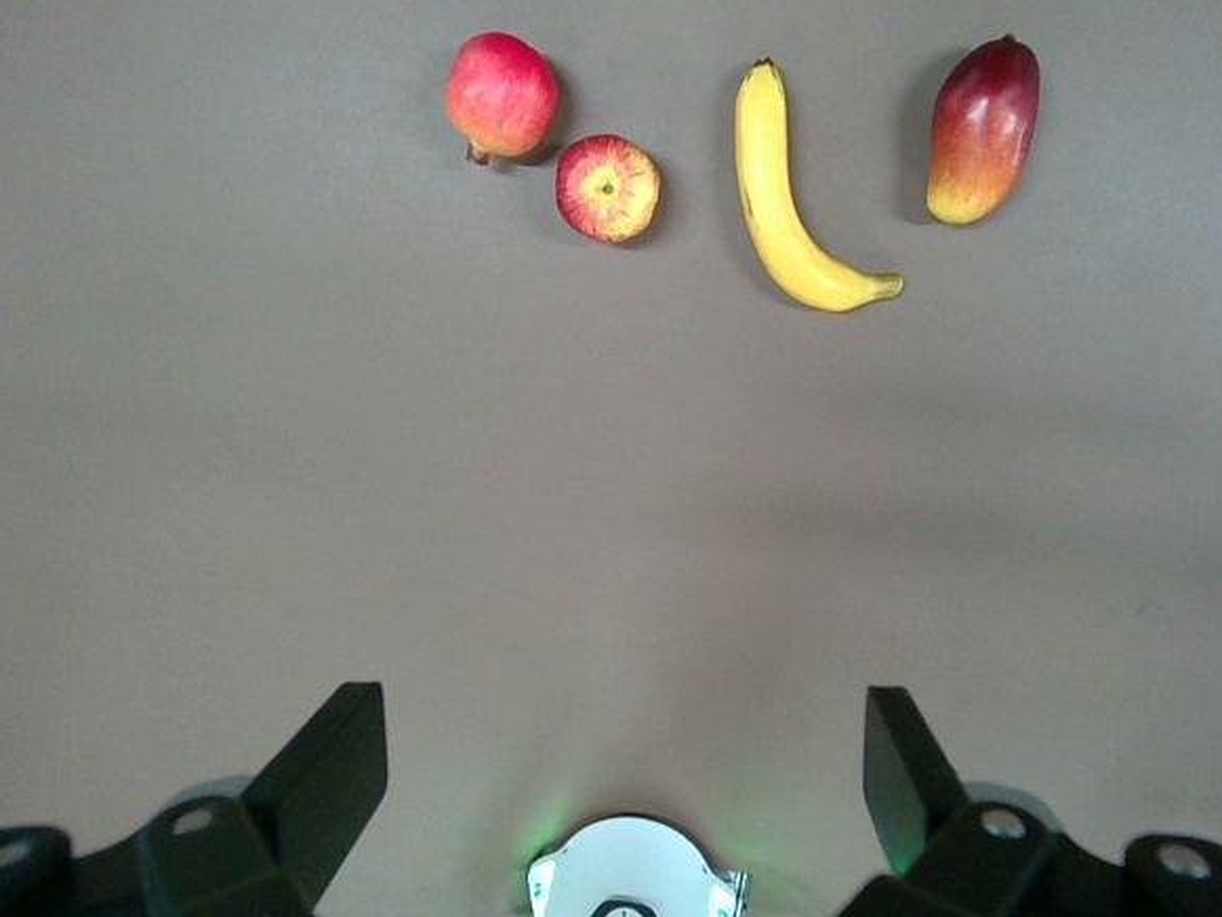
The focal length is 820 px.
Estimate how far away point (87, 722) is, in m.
0.741
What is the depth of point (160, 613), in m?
0.711
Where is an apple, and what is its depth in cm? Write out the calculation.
Pixel: (606, 171)
Opposite edges: (607, 135), (607, 240)
Size in the image = 240 - 135 = 105 px
Real size ≈ 6.9 cm
Distance from the camera = focal length * real size / size in the image = 820 * 6.9 / 105 = 53.9 cm
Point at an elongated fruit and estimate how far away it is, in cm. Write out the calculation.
Pixel: (985, 123)
Opposite edges: (970, 221), (996, 40)
Size in the image = sqrt((996 - 970)^2 + (221 - 40)^2) = 183 px
Real size ≈ 11.7 cm
Distance from the camera = focal length * real size / size in the image = 820 * 11.7 / 183 = 52.4 cm
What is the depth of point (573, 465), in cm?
66.0
